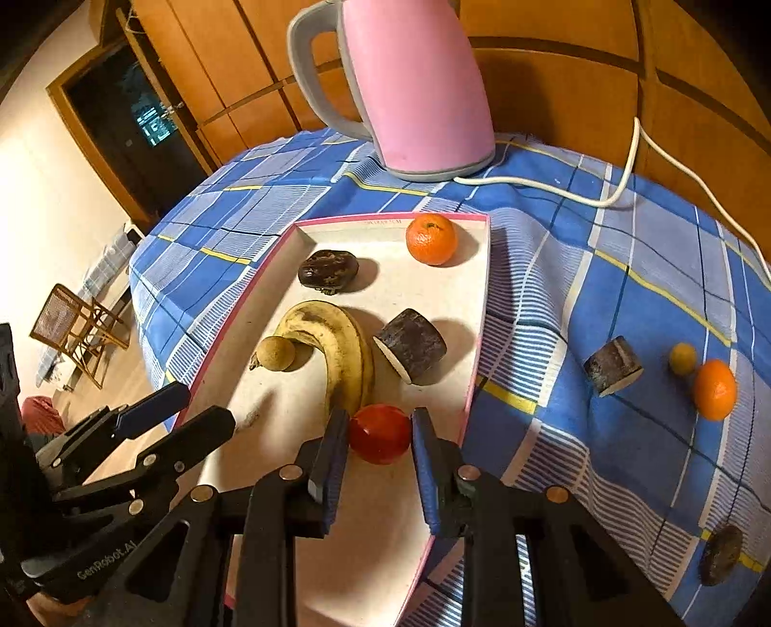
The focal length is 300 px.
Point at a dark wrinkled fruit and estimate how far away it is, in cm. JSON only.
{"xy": [328, 270], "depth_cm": 21.0}
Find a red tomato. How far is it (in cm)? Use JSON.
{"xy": [381, 433], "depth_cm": 11.3}
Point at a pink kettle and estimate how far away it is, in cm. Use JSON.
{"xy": [410, 82], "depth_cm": 20.2}
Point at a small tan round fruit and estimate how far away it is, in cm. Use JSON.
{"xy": [276, 353], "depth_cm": 19.3}
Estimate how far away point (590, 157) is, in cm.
26.5
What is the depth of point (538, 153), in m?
0.276
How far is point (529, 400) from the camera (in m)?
0.148
